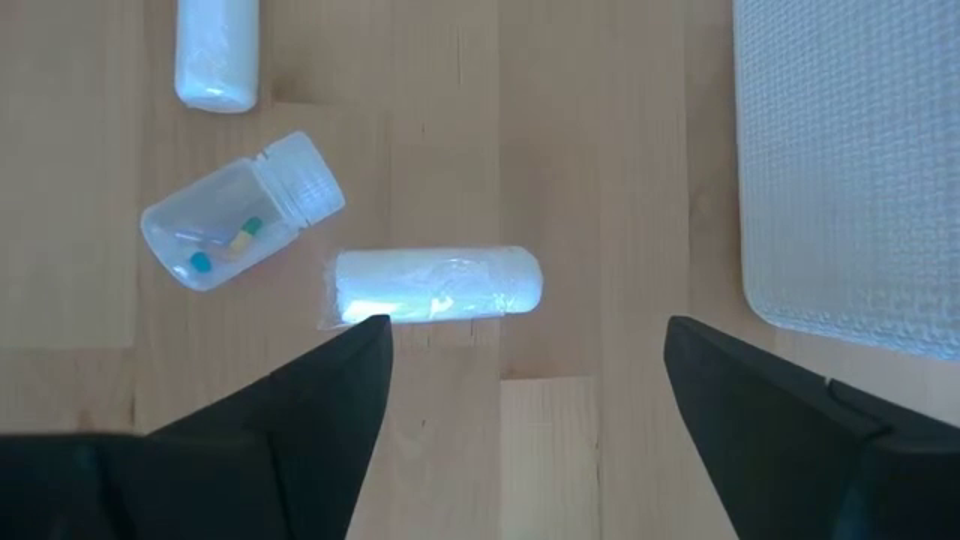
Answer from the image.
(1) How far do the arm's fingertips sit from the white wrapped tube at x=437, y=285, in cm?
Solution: Estimated at 8.0 cm.
